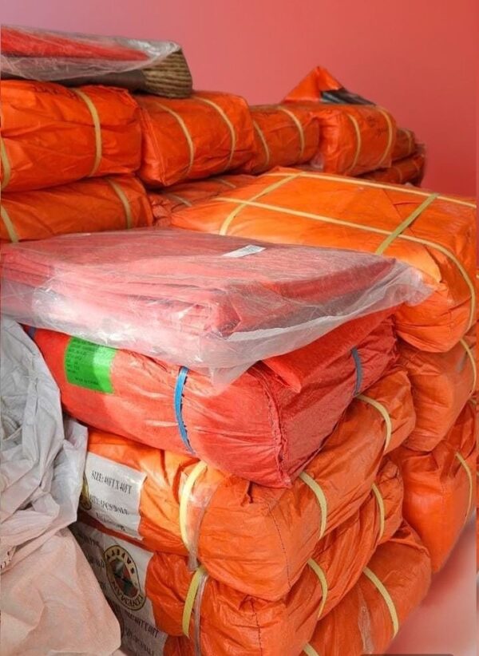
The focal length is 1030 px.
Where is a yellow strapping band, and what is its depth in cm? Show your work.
Pixel: (186, 499)
Edge pixels: (188, 550), (197, 462)
Size in the image = √((197 − 188)² + (550 − 462)²) = 88 px
True size ≈ 19.6 cm
Depth = focal length × true size / size in the image = 1030 × 19.6 / 88 = 229.4 cm
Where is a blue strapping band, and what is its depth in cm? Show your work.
Pixel: (180, 406)
Edge pixels: (181, 367), (189, 451)
Size in the image = √((189 − 181)² + (451 − 367)²) = 84 px
True size ≈ 18.1 cm
Depth = focal length × true size / size in the image = 1030 × 18.1 / 84 = 221.9 cm
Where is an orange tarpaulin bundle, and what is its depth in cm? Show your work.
Pixel: (235, 413)
Edge pixels: (62, 401), (391, 362)
Size in the image = √((391 − 62)² + (401 − 362)²) = 331 px
True size ≈ 73.3 cm
Depth = focal length × true size / size in the image = 1030 × 73.3 / 331 = 228.1 cm
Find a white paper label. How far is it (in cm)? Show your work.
Pixel: (120, 573)
Edge pixels: (81, 522), (160, 635)
Size in the image = √((160 − 81)² + (635 − 522)²) = 138 px
True size ≈ 33.4 cm
Depth = focal length × true size / size in the image = 1030 × 33.4 / 138 = 249.3 cm
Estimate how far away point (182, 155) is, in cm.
317.1
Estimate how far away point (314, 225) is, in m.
2.920
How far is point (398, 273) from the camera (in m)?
2.661
